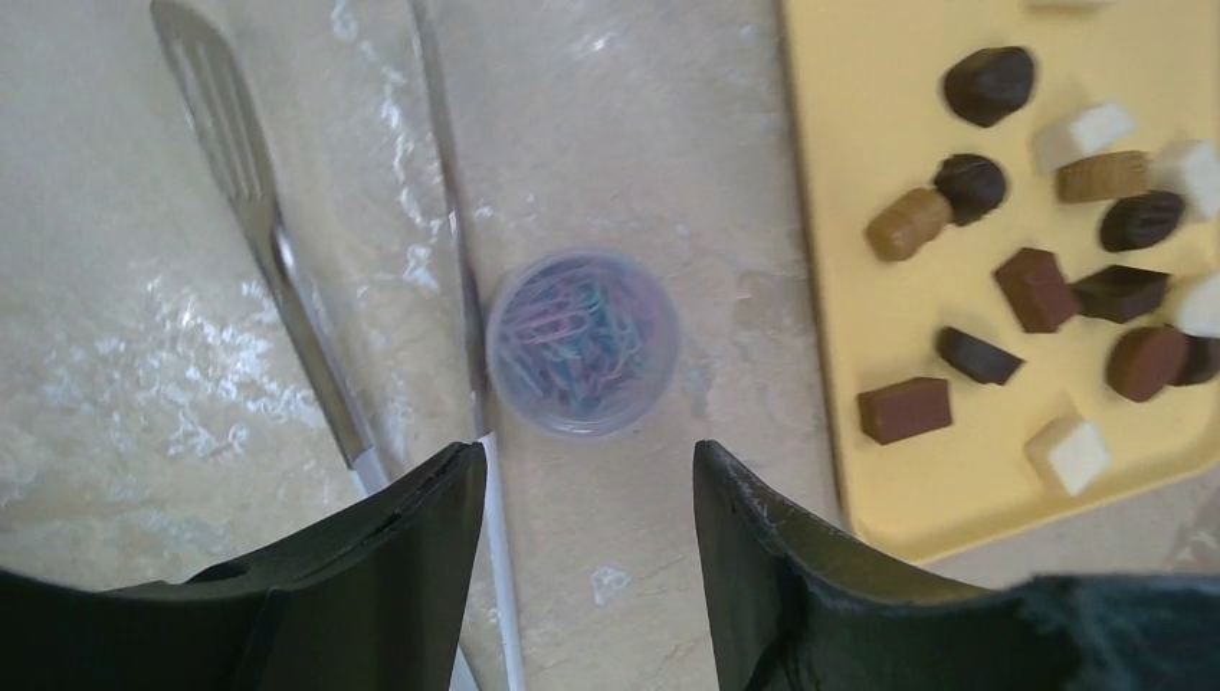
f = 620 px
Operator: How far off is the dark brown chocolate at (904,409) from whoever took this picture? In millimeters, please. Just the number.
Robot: 255
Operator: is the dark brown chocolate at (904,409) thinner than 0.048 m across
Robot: yes
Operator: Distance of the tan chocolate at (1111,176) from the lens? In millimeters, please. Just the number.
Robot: 250
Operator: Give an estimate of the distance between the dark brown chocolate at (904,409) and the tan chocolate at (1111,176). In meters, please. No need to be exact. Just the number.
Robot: 0.13
